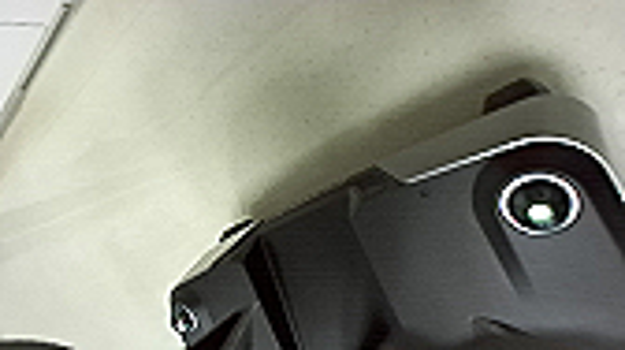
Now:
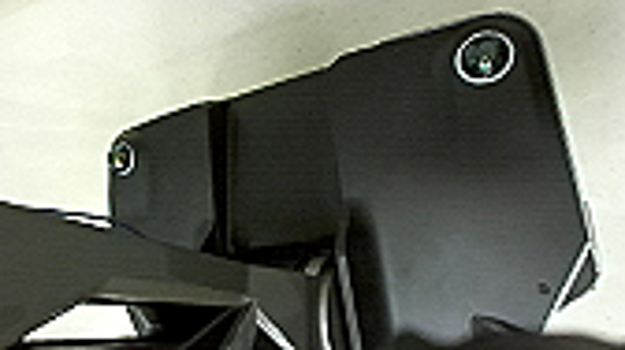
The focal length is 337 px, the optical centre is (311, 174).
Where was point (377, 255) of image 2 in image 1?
out of view
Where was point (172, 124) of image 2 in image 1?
[215, 279]
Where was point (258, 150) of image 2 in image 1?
[306, 287]
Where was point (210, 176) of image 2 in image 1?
[269, 329]
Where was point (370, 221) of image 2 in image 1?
out of view
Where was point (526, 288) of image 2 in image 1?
out of view
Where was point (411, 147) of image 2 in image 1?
[474, 304]
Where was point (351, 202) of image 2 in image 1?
out of view
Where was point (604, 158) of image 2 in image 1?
out of view
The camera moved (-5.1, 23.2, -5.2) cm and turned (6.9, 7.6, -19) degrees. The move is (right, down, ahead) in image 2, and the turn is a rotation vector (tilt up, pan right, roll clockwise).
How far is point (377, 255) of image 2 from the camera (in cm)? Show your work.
Match in image 1: out of view, so can't triangulate
Depth by eye ~ 37.0 cm
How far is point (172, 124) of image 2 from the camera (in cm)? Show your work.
Match in image 1: (215, 279)
Lens distortion: small
Corrected for the turn = (215, 279) rotated by (-6.9, -7.6, 19) degrees = (120, 283)
Parallax in y = 283 - 124 = 159 px
Pixels from centre = 283 - 174 = 109 px
Depth = (focal length * move down - pixels from centre * move ahead) / parallax = (337 * 23.2 - 109 * (-5.2)) / 159 = (7818.4 - (-566.8)) / 159 = 8385.2 / 159 = 52.7 cm
